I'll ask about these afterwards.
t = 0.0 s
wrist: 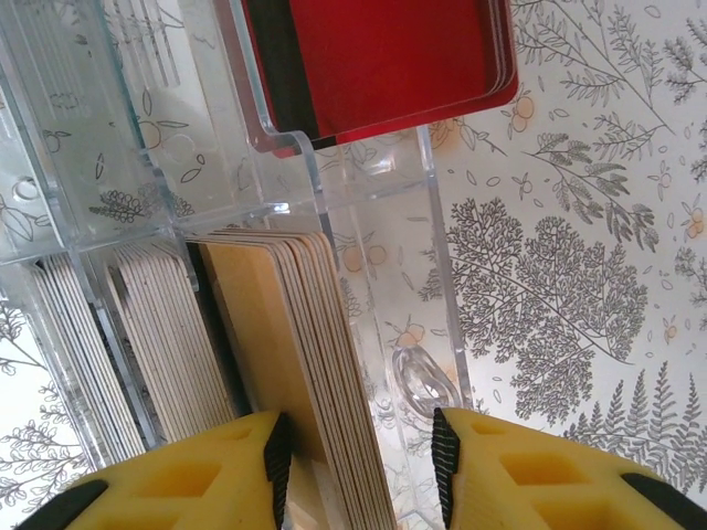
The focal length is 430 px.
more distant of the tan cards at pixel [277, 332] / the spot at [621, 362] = The spot at [621, 362].
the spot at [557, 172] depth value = 21.2 centimetres.
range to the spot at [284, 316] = 7.4 centimetres.
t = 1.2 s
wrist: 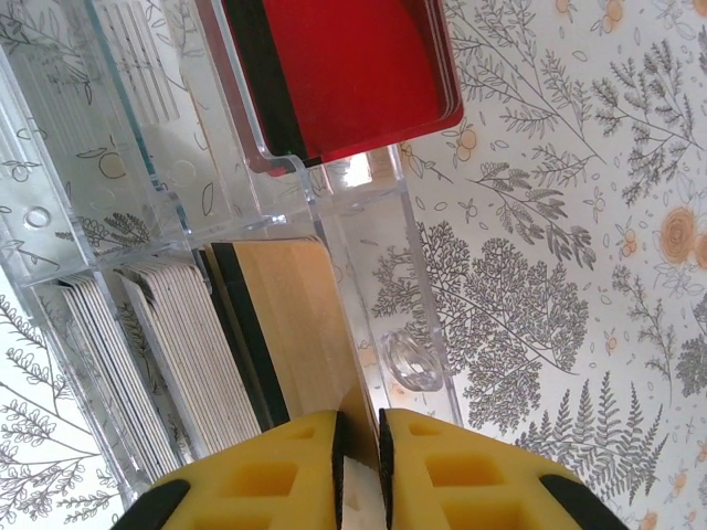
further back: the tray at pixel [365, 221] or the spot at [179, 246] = The tray at pixel [365, 221].
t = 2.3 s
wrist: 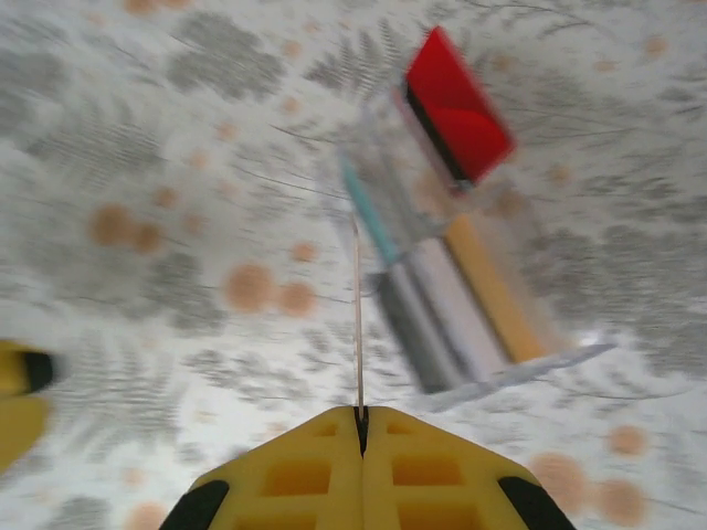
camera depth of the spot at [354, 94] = 37.0 centimetres.
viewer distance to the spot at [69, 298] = 37.1 centimetres.
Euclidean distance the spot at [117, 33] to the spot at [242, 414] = 39.1 centimetres.
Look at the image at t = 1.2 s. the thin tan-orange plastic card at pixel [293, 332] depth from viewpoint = 10.1 centimetres.
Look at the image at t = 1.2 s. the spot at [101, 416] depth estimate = 16.6 centimetres.
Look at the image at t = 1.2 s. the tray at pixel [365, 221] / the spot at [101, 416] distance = 13.5 centimetres.
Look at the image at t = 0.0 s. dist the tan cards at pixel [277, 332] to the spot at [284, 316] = 0.6 centimetres.
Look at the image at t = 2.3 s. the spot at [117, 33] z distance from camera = 42.7 centimetres.
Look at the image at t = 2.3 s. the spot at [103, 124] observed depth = 40.6 centimetres.
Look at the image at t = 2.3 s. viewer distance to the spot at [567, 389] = 29.5 centimetres.
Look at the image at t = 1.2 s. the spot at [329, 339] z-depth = 8.8 centimetres.
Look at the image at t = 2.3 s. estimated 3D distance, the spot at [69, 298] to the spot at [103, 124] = 16.7 centimetres.
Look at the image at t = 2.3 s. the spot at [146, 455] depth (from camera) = 33.1 centimetres.
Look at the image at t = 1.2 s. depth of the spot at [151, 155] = 16.2 centimetres.
